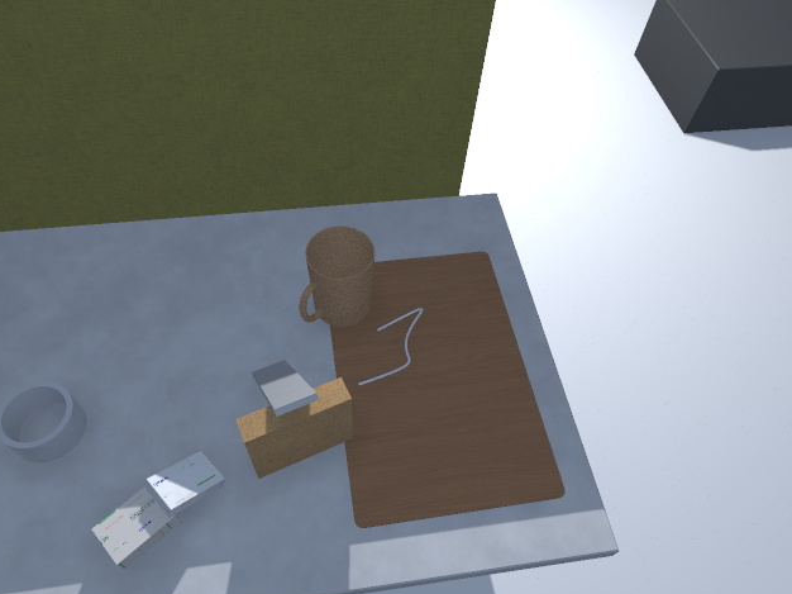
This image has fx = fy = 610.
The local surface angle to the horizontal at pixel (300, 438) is 90 degrees.
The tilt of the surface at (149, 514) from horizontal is 0 degrees.
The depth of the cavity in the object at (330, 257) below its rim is 5 inches.
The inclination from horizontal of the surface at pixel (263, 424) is 0 degrees.
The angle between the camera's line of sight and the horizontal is 54 degrees.
